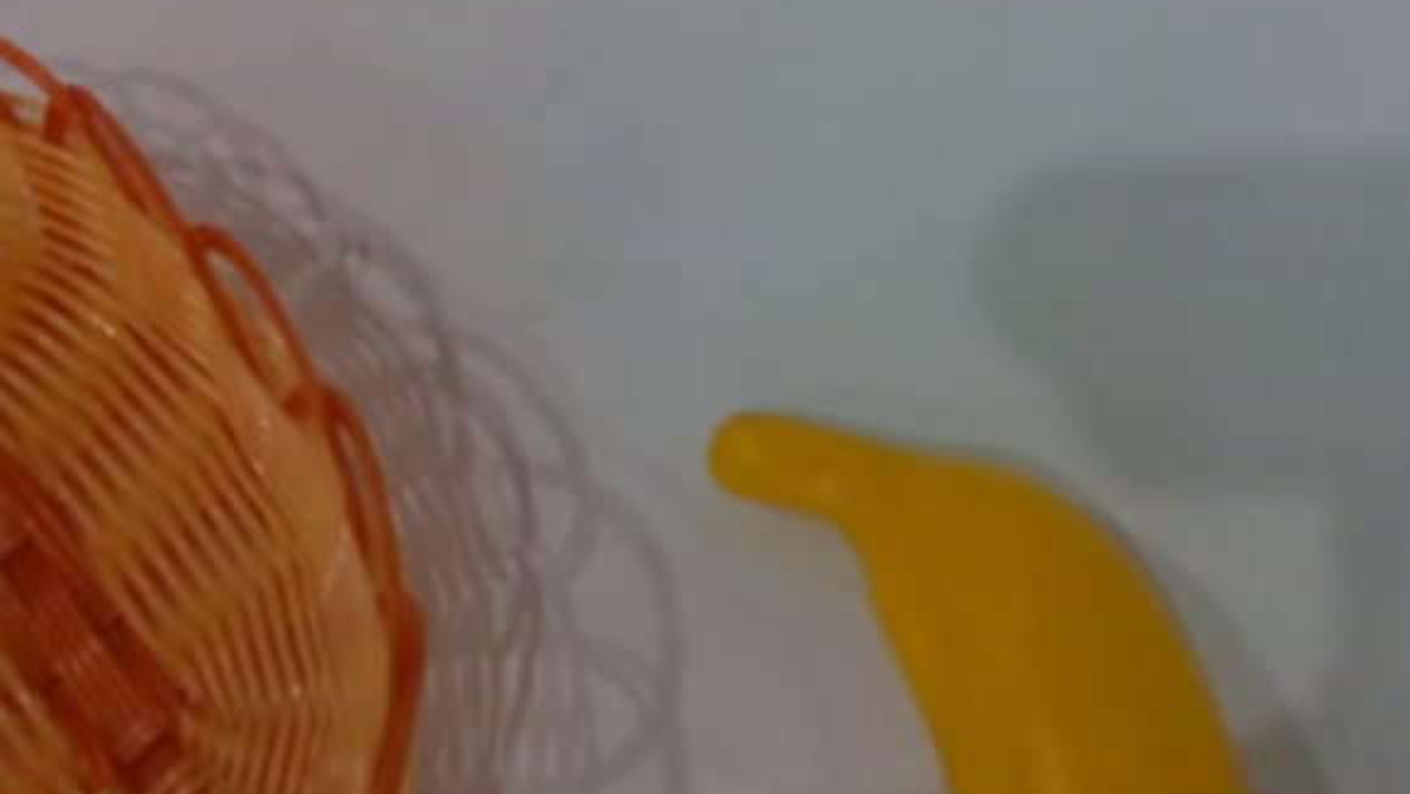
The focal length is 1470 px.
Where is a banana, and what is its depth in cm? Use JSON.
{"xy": [1067, 705], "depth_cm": 18.3}
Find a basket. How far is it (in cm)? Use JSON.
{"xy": [213, 619], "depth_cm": 22.6}
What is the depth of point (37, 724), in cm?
22.5
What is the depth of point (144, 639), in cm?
22.9
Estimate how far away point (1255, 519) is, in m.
0.217
